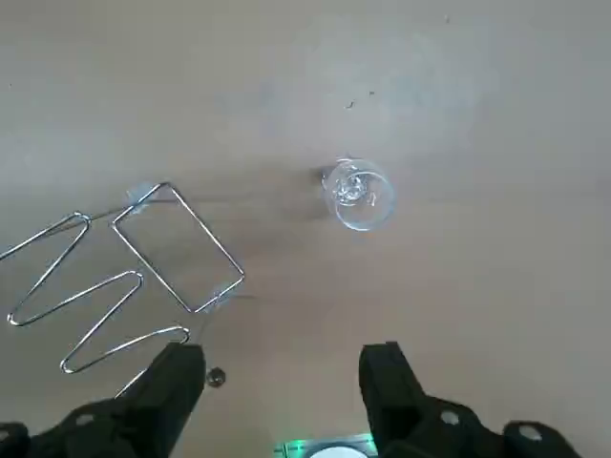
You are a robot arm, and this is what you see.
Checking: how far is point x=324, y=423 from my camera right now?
~27.1 inches
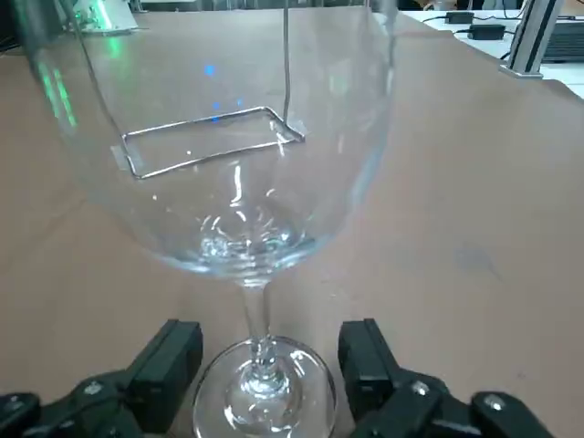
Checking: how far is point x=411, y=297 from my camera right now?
~8.8 inches
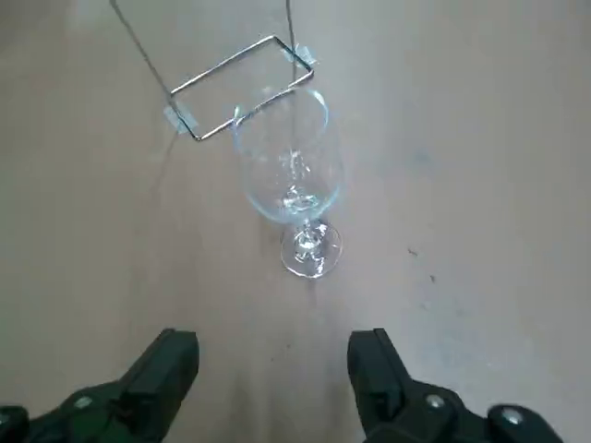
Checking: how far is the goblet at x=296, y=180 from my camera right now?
~17.3 inches
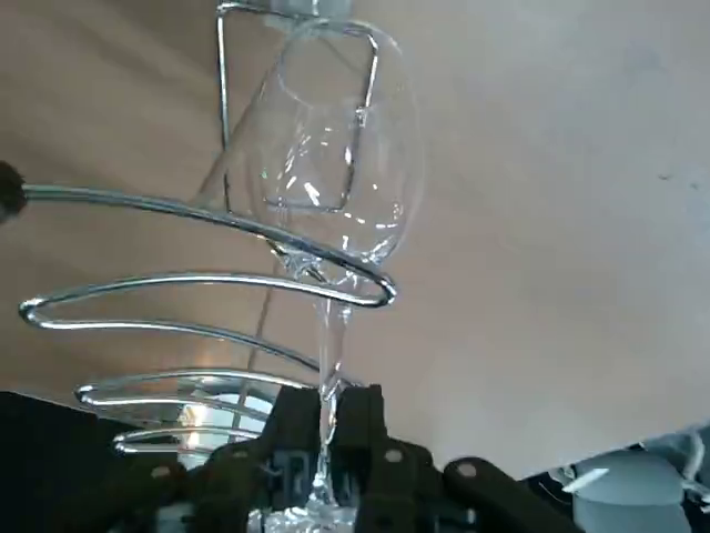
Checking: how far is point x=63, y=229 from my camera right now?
~17.8 inches
